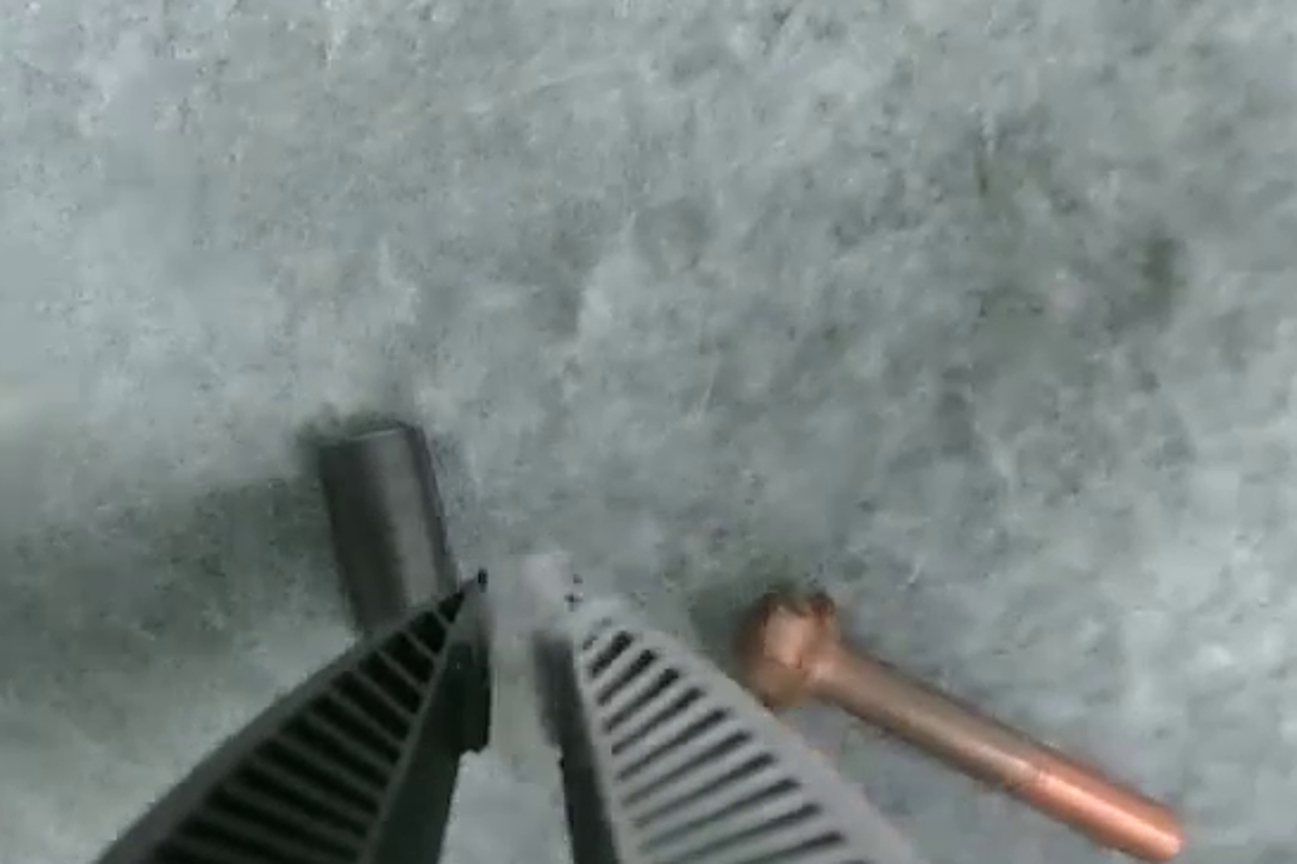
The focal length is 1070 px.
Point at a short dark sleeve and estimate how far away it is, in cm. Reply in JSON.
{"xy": [381, 515], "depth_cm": 16.9}
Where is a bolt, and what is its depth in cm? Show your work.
Pixel: (953, 727)
Endpoints: (742, 629), (1168, 807)
Apparent span = √((1168 − 742)² + (807 − 629)²) = 462 px
Physical span ≈ 7.4 cm
Distance from the camera = focal length × physical span ÷ apparent span = 1070 × 7.4 ÷ 462 = 17.1 cm
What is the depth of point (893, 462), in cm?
17.9
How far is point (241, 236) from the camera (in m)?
0.187
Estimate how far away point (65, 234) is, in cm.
18.8
